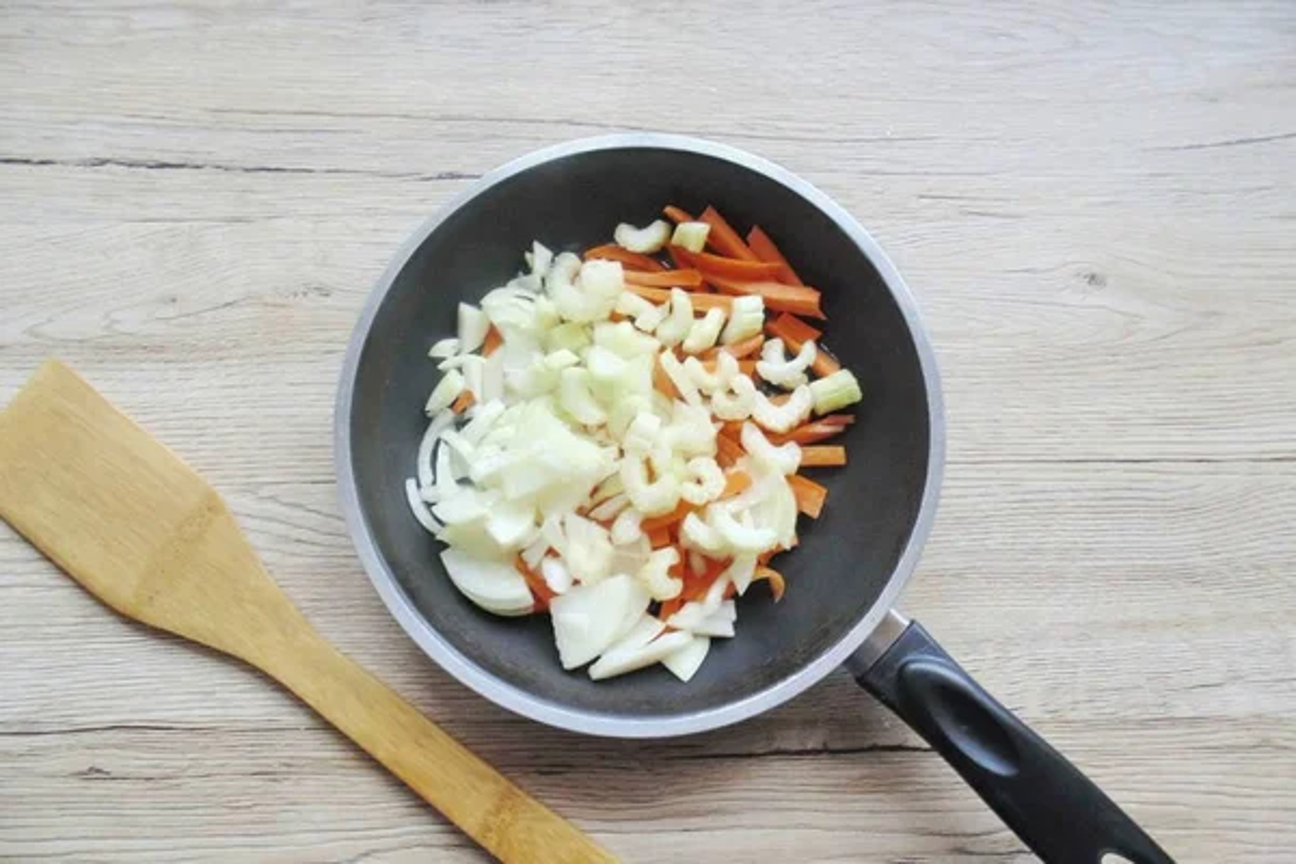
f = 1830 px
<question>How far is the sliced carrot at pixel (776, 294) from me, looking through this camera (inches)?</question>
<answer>Roughly 29.9 in.</answer>
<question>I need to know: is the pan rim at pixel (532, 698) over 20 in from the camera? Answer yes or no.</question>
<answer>Yes</answer>
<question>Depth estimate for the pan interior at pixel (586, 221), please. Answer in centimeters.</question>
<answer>I'd say 77.6 cm.</answer>
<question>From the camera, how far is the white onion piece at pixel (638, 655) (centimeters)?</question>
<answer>I'd say 72.3 cm.</answer>
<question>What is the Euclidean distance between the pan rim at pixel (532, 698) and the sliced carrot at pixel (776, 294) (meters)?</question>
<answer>0.196 m or so.</answer>
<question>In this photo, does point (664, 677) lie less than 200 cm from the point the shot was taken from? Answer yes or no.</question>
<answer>Yes</answer>
